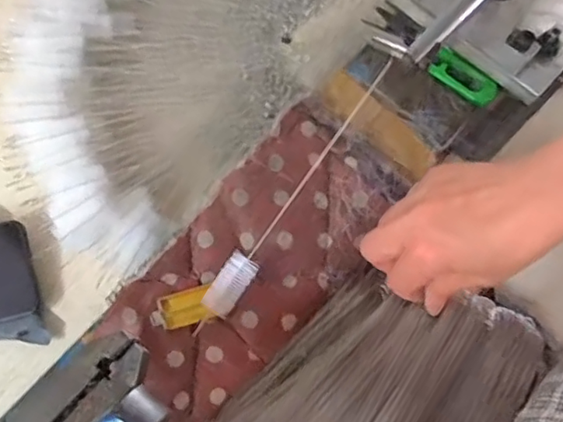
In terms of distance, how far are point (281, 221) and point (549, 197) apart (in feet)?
0.542

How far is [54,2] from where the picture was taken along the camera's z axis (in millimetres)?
464

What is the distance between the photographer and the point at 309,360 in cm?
43.1

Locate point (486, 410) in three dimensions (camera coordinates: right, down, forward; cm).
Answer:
(15.0, 14.7, 42.8)

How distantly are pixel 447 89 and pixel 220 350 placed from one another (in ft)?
0.879

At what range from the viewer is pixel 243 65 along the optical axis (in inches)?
20.07

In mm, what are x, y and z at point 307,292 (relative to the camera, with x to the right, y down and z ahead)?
(18, 58, 410)

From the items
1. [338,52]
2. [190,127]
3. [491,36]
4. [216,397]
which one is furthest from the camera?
[338,52]

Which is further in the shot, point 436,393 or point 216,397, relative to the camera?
point 436,393

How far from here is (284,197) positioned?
413 mm

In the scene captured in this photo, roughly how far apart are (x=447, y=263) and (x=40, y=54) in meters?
0.337

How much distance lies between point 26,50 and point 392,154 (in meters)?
0.291

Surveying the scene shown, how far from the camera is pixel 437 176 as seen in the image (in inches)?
14.47

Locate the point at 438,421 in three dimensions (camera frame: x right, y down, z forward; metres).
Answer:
(0.116, 0.157, 0.429)

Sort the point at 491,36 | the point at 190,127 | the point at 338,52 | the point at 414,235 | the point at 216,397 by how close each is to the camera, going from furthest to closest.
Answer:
the point at 338,52
the point at 190,127
the point at 491,36
the point at 216,397
the point at 414,235

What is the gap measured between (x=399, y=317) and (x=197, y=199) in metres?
0.184

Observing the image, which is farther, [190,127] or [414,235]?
[190,127]

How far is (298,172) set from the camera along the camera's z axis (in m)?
0.426

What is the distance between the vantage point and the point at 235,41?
0.516 m

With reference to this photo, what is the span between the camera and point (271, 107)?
50.2 cm

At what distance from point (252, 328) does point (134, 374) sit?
4.92 inches

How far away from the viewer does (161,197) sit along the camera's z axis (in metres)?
0.457

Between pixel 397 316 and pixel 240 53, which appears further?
pixel 240 53
